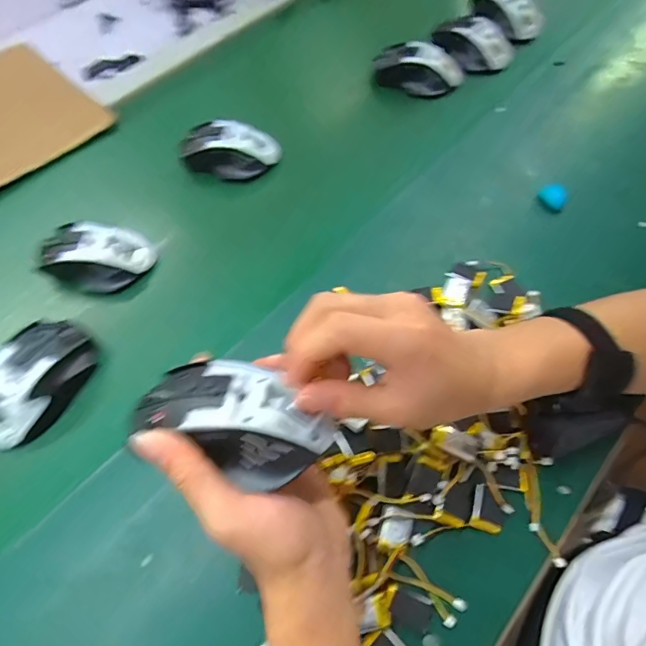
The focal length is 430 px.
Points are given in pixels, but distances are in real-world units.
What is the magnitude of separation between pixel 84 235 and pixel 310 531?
375 mm

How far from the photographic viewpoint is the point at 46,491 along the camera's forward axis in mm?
374

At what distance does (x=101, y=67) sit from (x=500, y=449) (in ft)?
2.421

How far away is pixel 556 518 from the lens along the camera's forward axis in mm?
335

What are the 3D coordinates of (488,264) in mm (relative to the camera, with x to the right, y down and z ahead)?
(166, -59, 435)

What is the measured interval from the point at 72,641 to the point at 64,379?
7.91 inches

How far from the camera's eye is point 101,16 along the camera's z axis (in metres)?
0.718

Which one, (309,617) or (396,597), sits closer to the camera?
(309,617)

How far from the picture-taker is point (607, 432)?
0.335 meters

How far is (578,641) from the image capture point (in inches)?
12.47

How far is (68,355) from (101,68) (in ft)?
1.616

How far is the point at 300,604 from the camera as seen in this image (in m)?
0.222

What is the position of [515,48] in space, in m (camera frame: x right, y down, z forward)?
(0.280, -0.399, 0.631)

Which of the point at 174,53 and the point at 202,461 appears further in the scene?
the point at 174,53

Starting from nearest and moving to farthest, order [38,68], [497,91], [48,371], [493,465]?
[493,465] < [48,371] < [497,91] < [38,68]

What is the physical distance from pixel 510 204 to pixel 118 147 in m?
0.531

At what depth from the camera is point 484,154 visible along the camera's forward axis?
0.551 meters

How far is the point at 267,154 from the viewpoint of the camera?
1.699 ft

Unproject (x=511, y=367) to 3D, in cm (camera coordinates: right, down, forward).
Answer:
(11.6, 2.8, 26.6)

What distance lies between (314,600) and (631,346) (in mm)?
285

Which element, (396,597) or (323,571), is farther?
(396,597)

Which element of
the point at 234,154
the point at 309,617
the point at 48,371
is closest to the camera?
the point at 309,617

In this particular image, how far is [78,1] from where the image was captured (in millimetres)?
759
